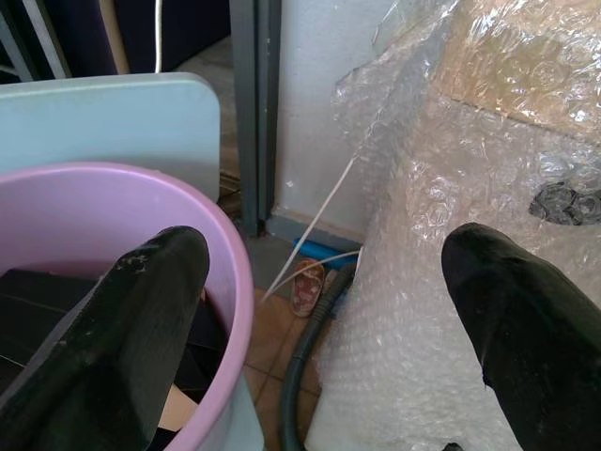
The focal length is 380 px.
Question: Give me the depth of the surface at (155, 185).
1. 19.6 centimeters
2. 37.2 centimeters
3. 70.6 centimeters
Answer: 2.

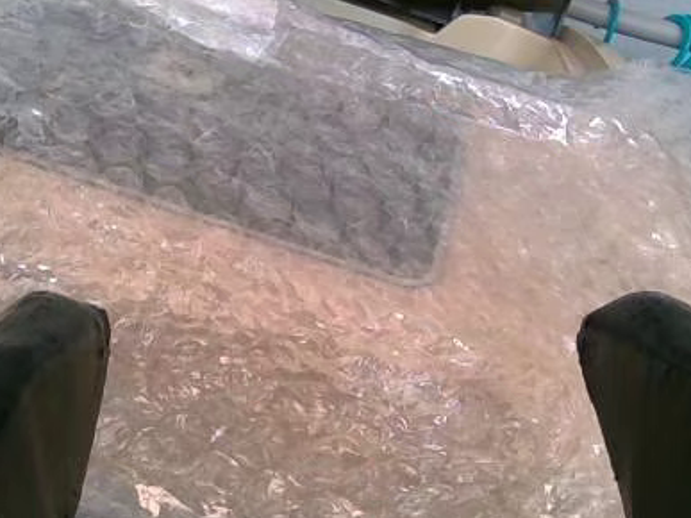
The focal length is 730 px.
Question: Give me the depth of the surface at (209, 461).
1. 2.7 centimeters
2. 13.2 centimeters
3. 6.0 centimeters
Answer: 2.

